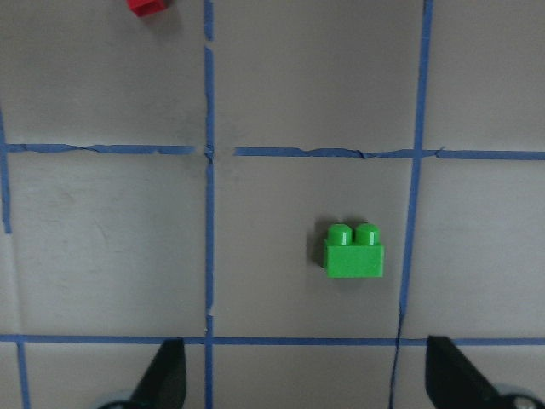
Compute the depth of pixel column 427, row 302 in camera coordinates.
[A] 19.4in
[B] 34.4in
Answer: [A] 19.4in
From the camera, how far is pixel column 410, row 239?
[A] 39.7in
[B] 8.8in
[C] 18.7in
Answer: [C] 18.7in
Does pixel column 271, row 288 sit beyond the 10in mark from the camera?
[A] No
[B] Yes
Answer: [B] Yes
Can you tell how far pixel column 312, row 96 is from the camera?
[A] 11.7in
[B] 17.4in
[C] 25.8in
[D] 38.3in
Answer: [B] 17.4in
